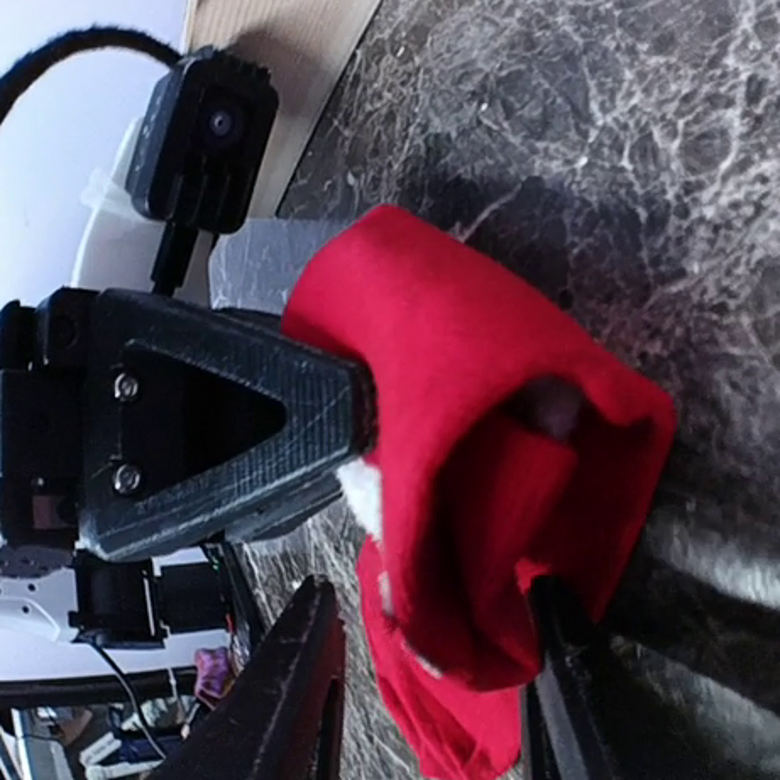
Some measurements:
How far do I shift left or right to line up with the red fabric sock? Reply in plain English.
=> To line the gripper up with the red fabric sock, it needs to move 0.008 meters to the right.
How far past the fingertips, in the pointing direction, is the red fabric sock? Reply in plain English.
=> Along where the gripper points, the separation between its tips and the red fabric sock is 0.005 meters.
